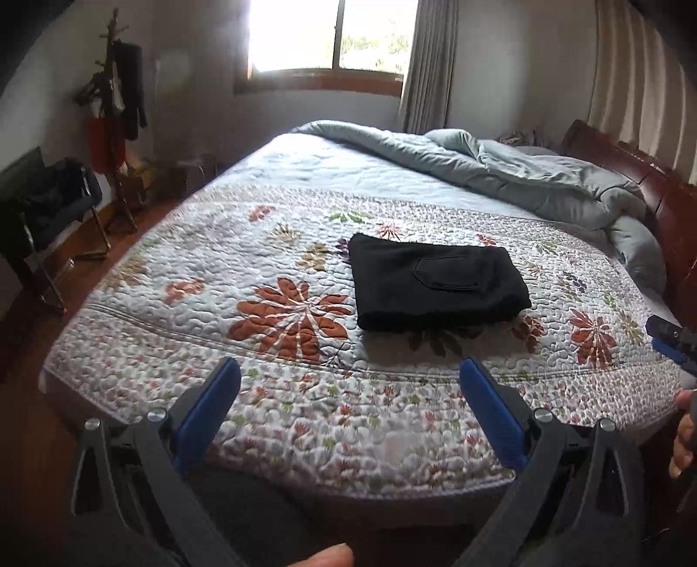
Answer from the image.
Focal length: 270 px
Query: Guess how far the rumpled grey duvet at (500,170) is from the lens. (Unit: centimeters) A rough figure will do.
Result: Close to 96cm.
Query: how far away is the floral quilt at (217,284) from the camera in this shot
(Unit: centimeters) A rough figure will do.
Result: Roughly 43cm from the viewpoint.
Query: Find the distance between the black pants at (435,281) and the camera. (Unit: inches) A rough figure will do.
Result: That's 17in.
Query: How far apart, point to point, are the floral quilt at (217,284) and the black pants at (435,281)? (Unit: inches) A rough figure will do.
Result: Approximately 15in.
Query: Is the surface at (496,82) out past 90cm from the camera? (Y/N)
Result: Y
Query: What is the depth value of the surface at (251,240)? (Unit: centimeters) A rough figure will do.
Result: About 56cm.
